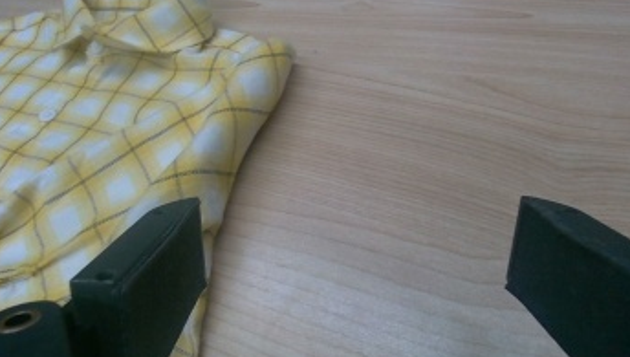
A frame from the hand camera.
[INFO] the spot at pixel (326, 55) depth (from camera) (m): 0.24
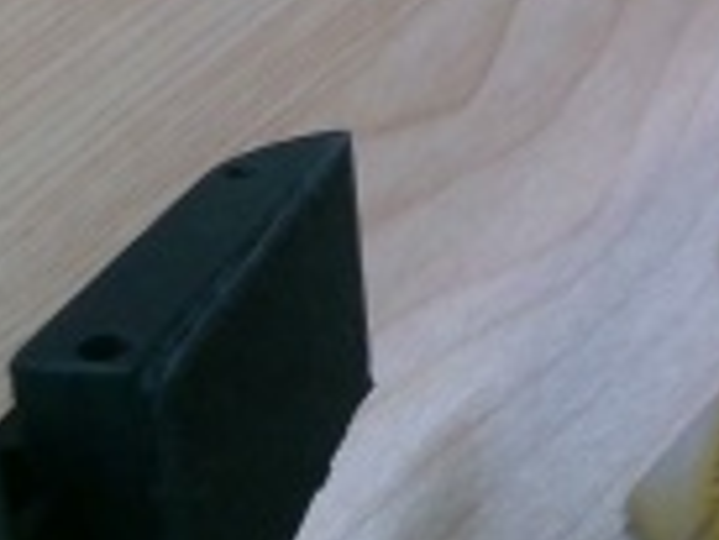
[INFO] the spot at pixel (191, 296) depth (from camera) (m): 0.07
